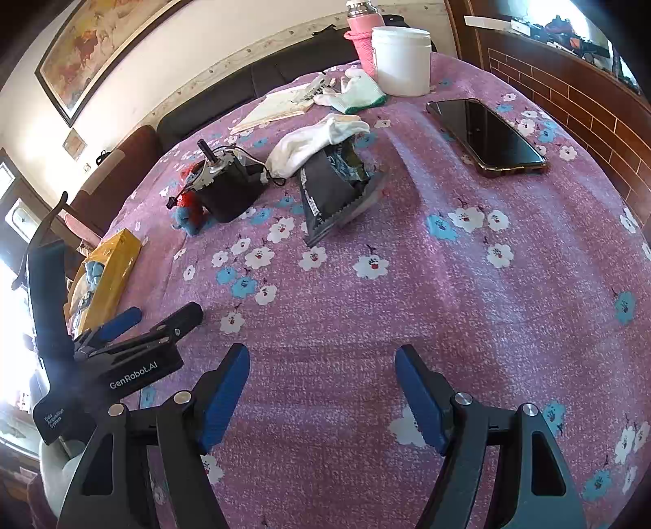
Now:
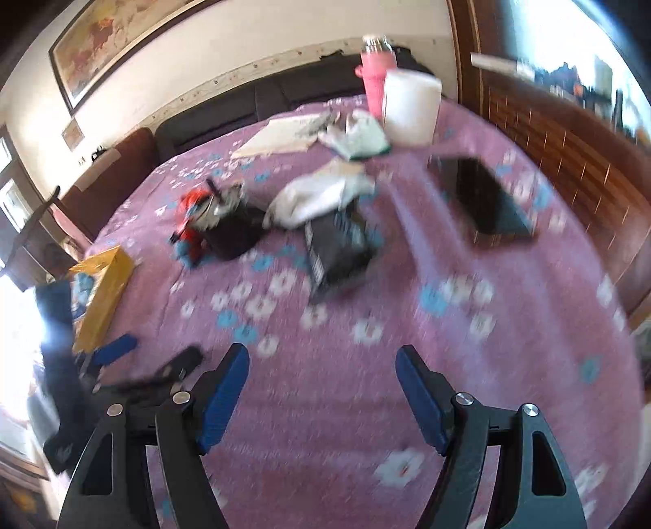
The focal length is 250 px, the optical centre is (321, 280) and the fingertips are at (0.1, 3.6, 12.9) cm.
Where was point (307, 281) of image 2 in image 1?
[305, 225]
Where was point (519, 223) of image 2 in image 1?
[528, 156]
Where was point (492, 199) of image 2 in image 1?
[495, 135]
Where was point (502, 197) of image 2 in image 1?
[506, 133]
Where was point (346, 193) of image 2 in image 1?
[338, 133]
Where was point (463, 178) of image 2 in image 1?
[463, 118]
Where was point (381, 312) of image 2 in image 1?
[385, 247]
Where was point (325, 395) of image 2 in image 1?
[326, 340]
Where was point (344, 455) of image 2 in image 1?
[349, 411]
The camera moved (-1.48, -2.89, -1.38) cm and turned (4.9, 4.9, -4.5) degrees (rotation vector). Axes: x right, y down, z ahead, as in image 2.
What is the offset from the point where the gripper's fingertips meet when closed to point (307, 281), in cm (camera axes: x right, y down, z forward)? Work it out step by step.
Same point in image 1: (305, 225)
Lens distortion: small
With the camera's turn undone = (305, 225) rotated by (-4.9, -4.9, 4.5) degrees = (287, 245)
Parallax in y = 245 - 281 = -36 px
Pixels from centre = 245 - 280 = -35 px
Depth = (focal length · move down - pixels from centre · move ahead) / parallax = (250 · (-2.89) - (-35) · (-1.38)) / (-36) = (-722.5 - 48.3) / (-36) = -770.8 / (-36) = 21.4 cm
Right of the camera = (x - centre x) · depth / focal length = (307 - 321) · 21.4 / 250 = -1.2 cm
Down from the camera = (y - centre y) · depth / focal length = (281 - 280) · 21.4 / 250 = 0.1 cm
Offset = (right, down, depth) - fingertips = (-1.2, 0.1, 21.4) - (0.1, 3.6, 12.9) = (-1.3, -3.5, 8.5) cm
Between the fingers? no
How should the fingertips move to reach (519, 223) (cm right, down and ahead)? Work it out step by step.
Same point in image 1: (528, 156)
Lens distortion: too large to triangulate
Depth ≈ 18.6 cm
Right of the camera ≈ 19.7 cm
Down from the camera ≈ -5.7 cm
Offset = (right, down, depth) - fingertips = (19.7, -5.7, 18.6) - (0.1, 3.6, 12.9) = (19.6, -9.3, 5.7) cm
Between the fingers? no
